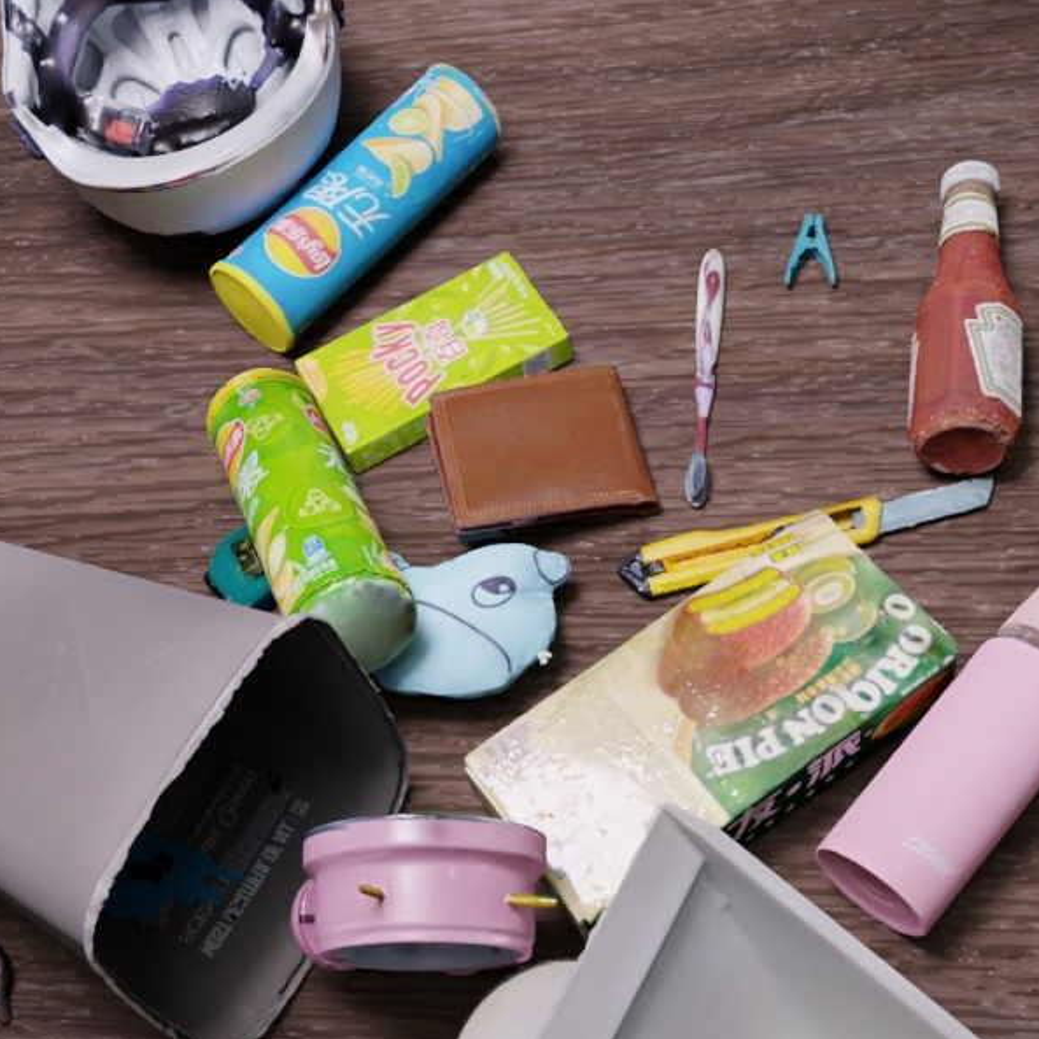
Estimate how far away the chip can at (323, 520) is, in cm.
91.6
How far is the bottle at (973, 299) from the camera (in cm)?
93.4
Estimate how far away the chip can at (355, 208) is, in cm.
105.7
